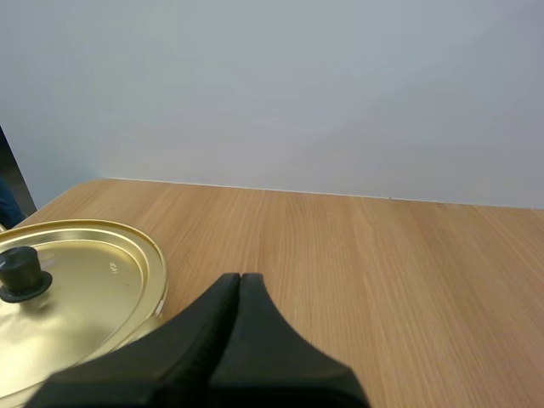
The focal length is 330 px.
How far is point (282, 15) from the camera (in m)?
0.39
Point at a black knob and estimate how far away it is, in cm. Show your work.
Pixel: (20, 274)
Edge pixels: (26, 246), (26, 300)
Size in the image = 300 - 246 = 54 px
Actual size: about 3.5 cm
Distance from the camera = focal length * actual size / size in the image = 330 * 3.5 / 54 = 21.4 cm
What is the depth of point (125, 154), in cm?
50.7
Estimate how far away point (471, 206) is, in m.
0.49
